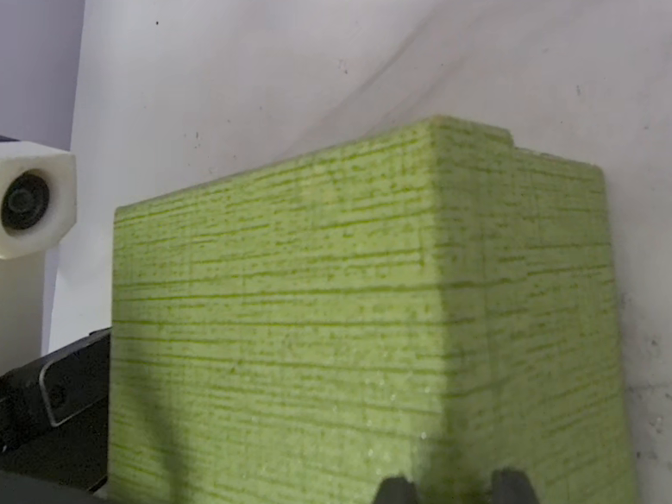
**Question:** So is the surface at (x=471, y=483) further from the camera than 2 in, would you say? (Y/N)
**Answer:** Y

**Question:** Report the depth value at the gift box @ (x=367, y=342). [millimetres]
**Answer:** 103 mm

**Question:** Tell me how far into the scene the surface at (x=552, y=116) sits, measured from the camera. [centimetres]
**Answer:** 16.1 cm

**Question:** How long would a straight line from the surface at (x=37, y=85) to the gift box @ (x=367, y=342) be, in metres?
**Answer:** 0.621 m

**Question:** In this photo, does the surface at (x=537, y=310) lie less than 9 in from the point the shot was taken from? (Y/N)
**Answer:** Y

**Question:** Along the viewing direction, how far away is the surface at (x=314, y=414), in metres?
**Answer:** 0.117 m

